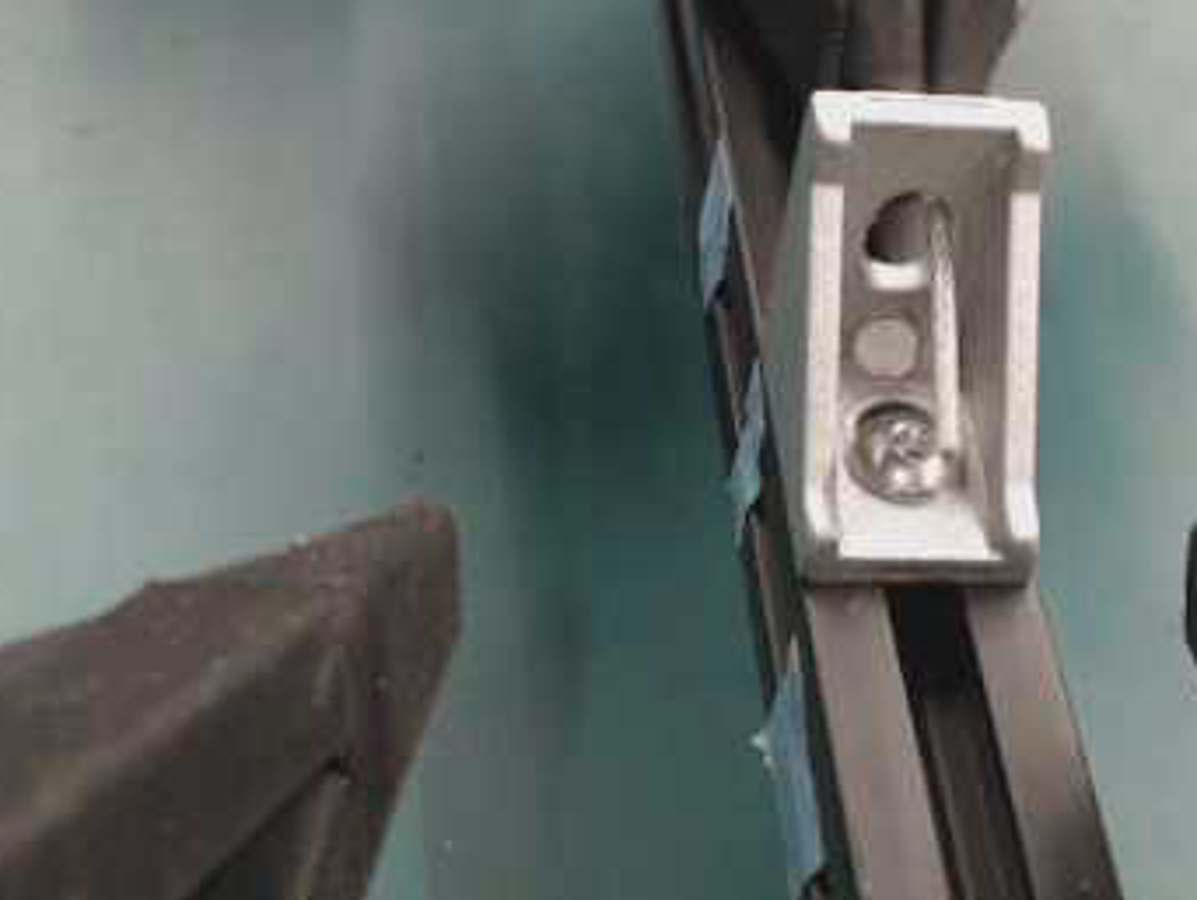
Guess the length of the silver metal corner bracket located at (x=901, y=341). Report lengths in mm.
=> 37 mm or so.
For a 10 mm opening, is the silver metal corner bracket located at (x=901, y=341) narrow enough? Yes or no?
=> no
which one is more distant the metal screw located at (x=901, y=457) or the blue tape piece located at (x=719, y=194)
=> The blue tape piece is more distant.
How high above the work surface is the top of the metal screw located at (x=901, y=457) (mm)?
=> It reaches 40 mm.
